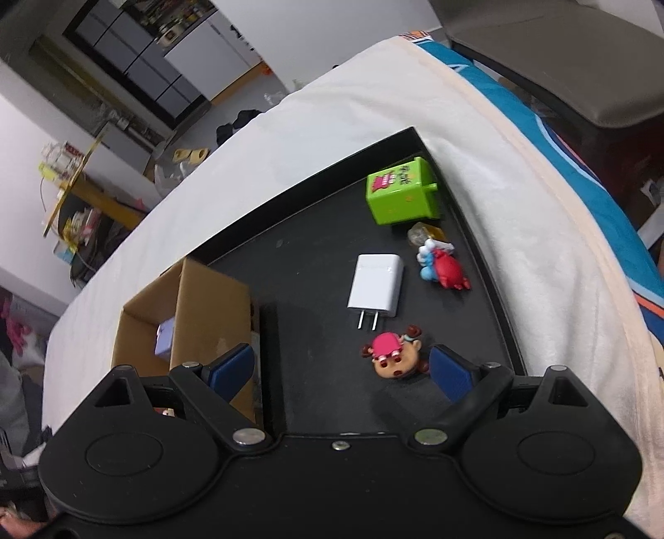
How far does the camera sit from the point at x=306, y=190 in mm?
approx. 312 mm
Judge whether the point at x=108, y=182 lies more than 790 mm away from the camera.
yes
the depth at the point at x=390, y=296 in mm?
approx. 220 mm
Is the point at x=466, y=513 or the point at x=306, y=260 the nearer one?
the point at x=466, y=513
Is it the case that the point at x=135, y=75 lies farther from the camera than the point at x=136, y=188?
yes
